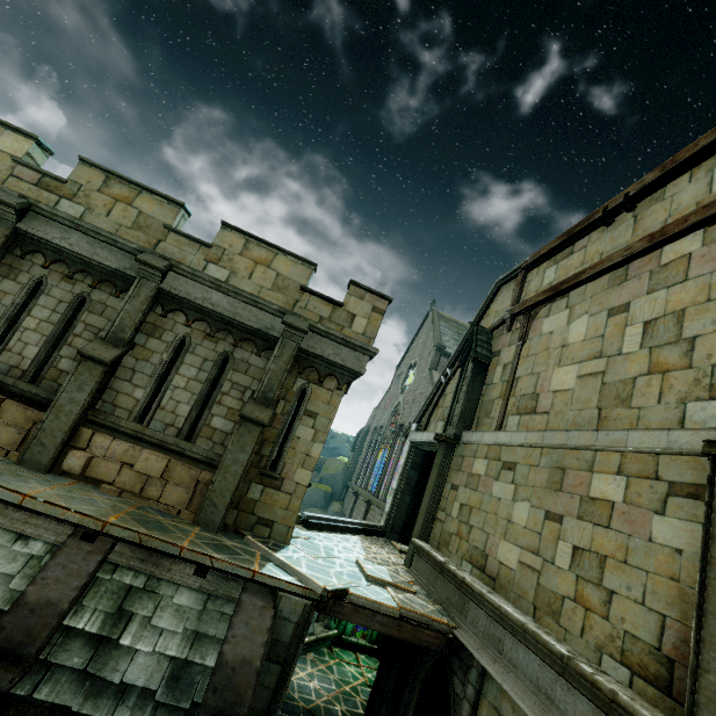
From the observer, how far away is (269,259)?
947 cm

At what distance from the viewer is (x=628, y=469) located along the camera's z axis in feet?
18.7

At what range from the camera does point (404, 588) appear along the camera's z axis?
320 inches

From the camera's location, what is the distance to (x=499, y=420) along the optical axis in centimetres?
1007

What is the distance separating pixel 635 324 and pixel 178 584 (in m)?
9.43

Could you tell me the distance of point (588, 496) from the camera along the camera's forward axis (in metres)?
6.17

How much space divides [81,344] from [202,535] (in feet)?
16.4

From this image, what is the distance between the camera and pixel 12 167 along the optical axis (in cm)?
858

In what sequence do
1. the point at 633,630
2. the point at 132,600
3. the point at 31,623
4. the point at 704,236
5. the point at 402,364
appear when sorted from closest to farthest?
1. the point at 633,630
2. the point at 31,623
3. the point at 132,600
4. the point at 704,236
5. the point at 402,364

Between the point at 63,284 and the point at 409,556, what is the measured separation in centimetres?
1126

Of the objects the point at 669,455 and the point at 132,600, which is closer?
the point at 669,455

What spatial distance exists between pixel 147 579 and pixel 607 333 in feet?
31.7

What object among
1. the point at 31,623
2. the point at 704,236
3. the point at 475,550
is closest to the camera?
the point at 31,623

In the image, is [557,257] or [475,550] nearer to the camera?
[475,550]

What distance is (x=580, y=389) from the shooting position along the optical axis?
7751mm

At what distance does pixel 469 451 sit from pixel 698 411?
569cm

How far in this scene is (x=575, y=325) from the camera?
8.75m

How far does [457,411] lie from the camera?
11893 millimetres

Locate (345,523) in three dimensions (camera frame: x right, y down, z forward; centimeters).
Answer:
(-43, 557, 1251)

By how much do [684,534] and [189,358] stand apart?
931 cm

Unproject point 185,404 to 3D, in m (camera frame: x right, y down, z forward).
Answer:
(-3.95, 1.06, 8.55)

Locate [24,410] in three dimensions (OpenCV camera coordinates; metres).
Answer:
(-6.83, 1.07, 7.71)

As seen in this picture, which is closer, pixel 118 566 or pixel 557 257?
pixel 118 566
